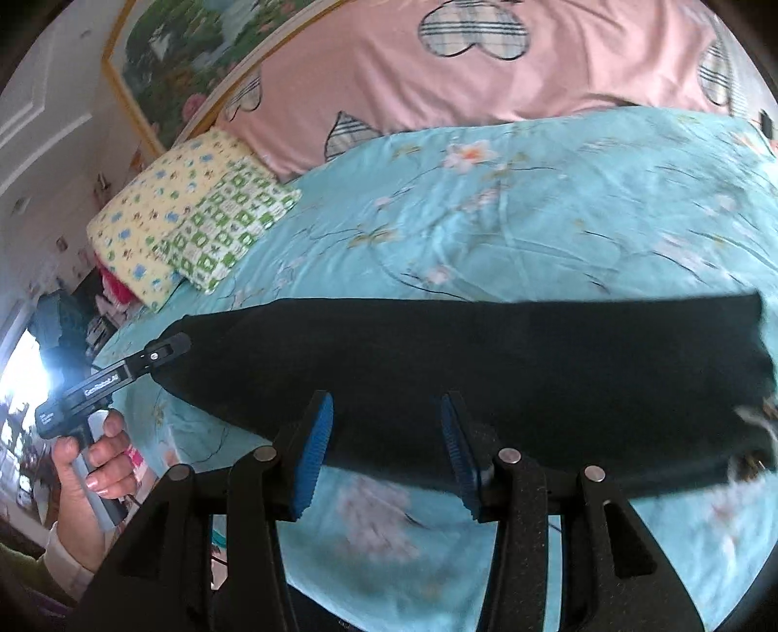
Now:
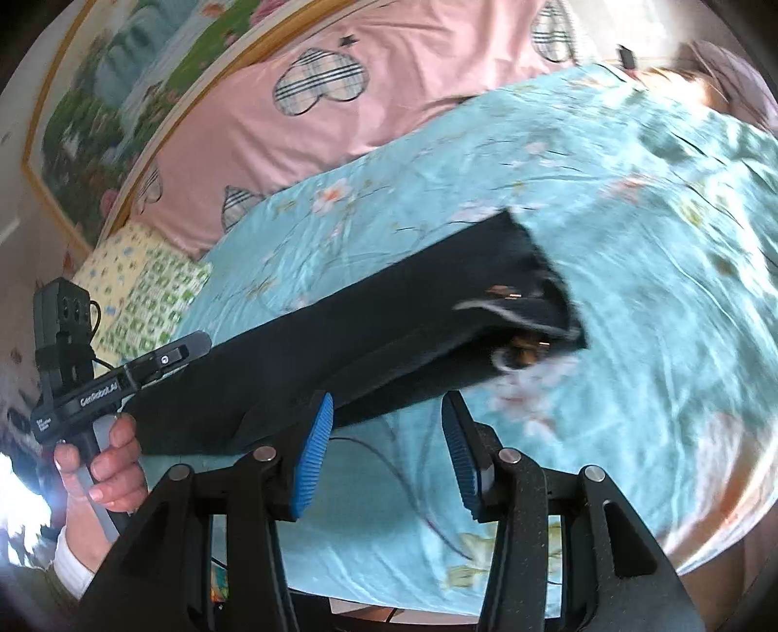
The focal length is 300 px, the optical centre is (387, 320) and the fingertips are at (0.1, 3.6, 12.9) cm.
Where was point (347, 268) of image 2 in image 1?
[517, 256]
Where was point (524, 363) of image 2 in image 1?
[744, 478]
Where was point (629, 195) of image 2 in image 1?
out of view
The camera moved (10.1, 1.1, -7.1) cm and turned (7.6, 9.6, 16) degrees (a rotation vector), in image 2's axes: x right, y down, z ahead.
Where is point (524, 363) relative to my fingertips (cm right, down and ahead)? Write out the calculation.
Same point in image 1: (744, 478)
Lens distortion: too large to triangulate
Depth by eye ≈ 12.8 cm
Right of the camera ≈ 6.4 cm
Down from the camera ≈ 2.0 cm
Offset = (right, down, depth) − fingertips = (6.4, 2.0, 12.8) − (0.1, 3.6, 12.9) = (6.3, -1.6, -0.1) cm
Would closing now pinch that exact spot? no
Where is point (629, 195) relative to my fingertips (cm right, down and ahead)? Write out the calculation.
Same point in image 1: out of view, so can't triangulate
Depth by eye ≈ 14.9 cm
Right of the camera ≈ 17.7 cm
Down from the camera ≈ -9.1 cm
Offset = (right, down, depth) − fingertips = (17.7, -9.1, 14.9) − (0.1, 3.6, 12.9) = (17.6, -12.7, 2.0) cm
Would closing now pinch that exact spot? no
